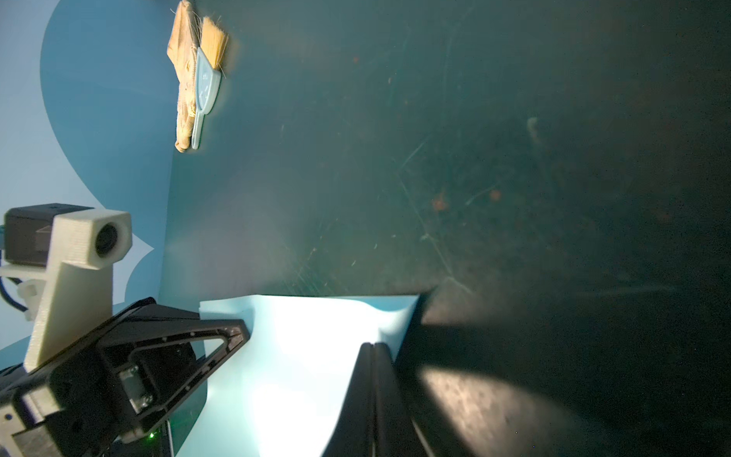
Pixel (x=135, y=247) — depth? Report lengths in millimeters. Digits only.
582
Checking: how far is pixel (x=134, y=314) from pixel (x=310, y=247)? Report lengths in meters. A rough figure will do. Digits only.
0.14
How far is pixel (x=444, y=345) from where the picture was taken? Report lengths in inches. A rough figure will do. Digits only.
3
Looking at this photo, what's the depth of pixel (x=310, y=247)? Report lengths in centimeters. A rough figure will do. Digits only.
14
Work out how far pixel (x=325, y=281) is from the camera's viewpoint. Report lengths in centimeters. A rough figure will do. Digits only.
13
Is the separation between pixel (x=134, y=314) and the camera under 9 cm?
Nope
